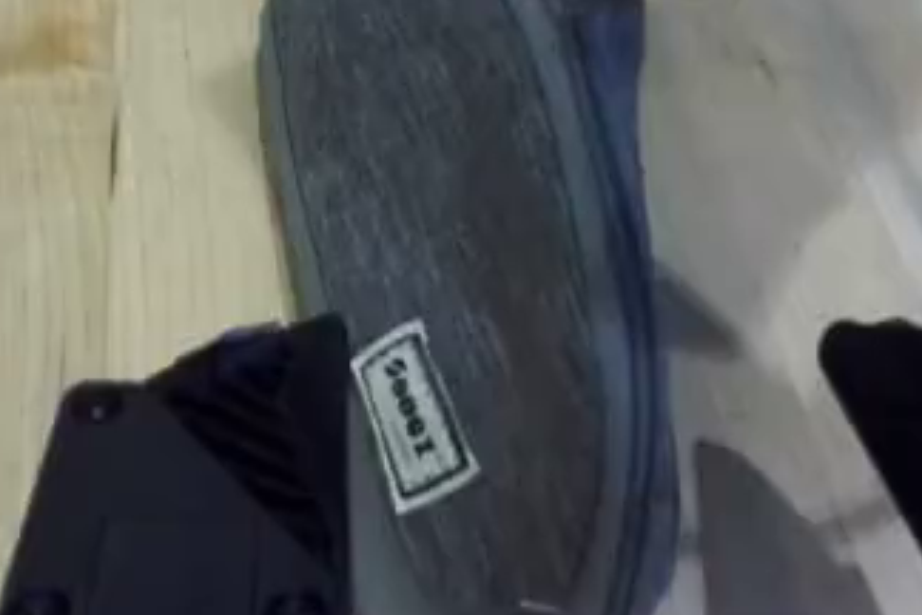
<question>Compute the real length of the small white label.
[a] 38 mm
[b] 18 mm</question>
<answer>a</answer>
